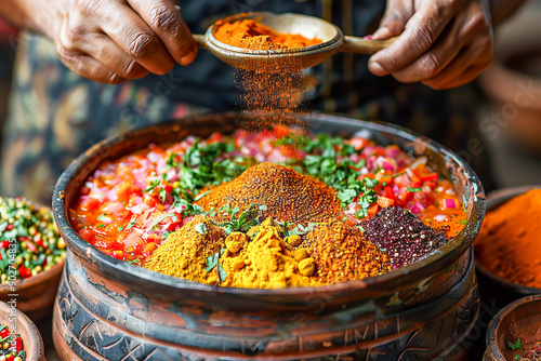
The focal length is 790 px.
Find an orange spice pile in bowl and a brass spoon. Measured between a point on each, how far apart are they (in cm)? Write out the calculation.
Orange spice pile in bowl: pixel (259, 36), depth ~ 58.5 cm
Brass spoon: pixel (293, 53), depth ~ 56.5 cm
Offset in the image plane ~ 3.0 cm
Depth offset = 58.5 - 56.5 = 2.0 cm
Straight-line distance = sqrt(offset in the image plane**2 + depth offset**2) = sqrt(3.0**2 + 2.0**2) = 3.6 cm
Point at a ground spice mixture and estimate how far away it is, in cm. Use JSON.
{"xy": [277, 195], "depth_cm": 57.2}
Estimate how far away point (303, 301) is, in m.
0.45
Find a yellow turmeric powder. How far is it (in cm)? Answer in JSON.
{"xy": [266, 263], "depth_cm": 48.6}
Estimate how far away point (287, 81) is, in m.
0.60
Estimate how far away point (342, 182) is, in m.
0.63
